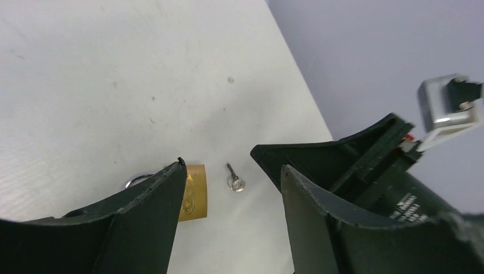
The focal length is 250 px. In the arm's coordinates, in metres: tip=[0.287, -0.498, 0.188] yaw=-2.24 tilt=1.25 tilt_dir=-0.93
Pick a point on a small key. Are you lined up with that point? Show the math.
Small key: pixel (236, 182)
Going straight down, the gripper lands at: (144, 187)
Offset right in the image ≈ 0.128 m
Offset up in the image ≈ 0.014 m
Image right, in the arm's axes = (cos(yaw), sin(yaw)) = (cos(-2.24), sin(-2.24)) = (-0.620, -0.784)
Image up, in the arm's axes = (-sin(yaw), cos(yaw)) = (0.784, -0.620)
Move = offset right · image right + offset up · image up = 0.128 · (-0.620, -0.784) + 0.014 · (0.784, -0.620) = (-0.068, -0.109) m
Target = tip + move = (0.287, -0.498) + (-0.068, -0.109) = (0.219, -0.607) m
Length of the move = √((-0.068)² + (-0.109)²) = 0.128 m
Lined up (within 0.02 m)? 0.128 ≥ 0.02, so no
